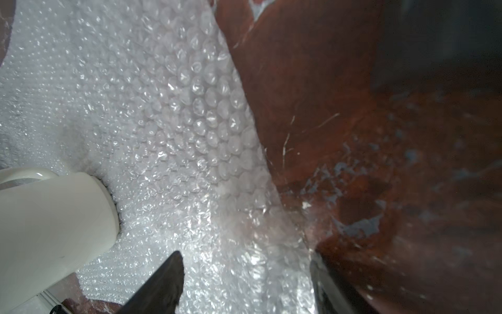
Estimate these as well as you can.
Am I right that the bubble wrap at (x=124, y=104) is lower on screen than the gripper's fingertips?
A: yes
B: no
B
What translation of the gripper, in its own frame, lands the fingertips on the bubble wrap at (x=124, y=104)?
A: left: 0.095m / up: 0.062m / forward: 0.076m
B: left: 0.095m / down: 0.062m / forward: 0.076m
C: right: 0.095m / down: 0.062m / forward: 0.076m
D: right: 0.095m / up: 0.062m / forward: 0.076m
A
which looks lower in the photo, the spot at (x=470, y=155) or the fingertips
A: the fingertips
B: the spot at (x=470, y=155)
A
